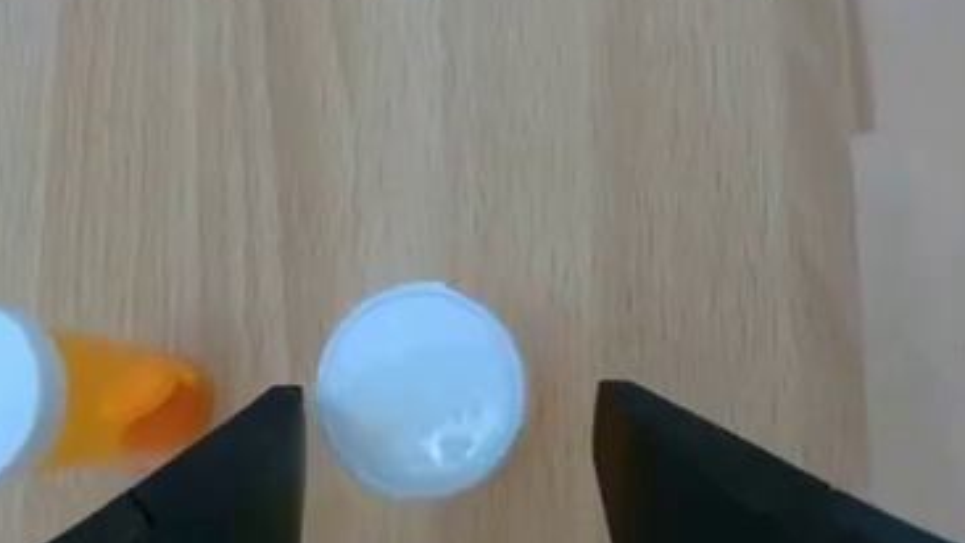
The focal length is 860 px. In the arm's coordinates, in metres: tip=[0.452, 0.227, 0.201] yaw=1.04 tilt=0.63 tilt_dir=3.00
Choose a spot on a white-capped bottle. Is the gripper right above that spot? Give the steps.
White-capped bottle: pixel (420, 396)
Spot straight below the gripper: (449, 423)
Error right in the image: about -0.002 m
Error up in the image: about 0.002 m
Image right, in the arm's axes = (cos(yaw), sin(yaw)) = (cos(1.04), sin(1.04)) = (0.506, 0.862)
Image up, in the arm's axes = (-sin(yaw), cos(yaw)) = (-0.862, 0.506)
Move = error right * image right + error up * image up = -0.002 * (0.506, 0.862) + 0.002 * (-0.862, 0.506) = (-0.003, -0.001) m
Goal = tip + move = (0.452, 0.227) + (-0.003, -0.001) = (0.449, 0.226) m
Length of the move = sqrt((-0.003)^2 + (-0.001)^2) = 0.003 m
Lined up (within 0.02 m)? 0.003 < 0.02, so yes
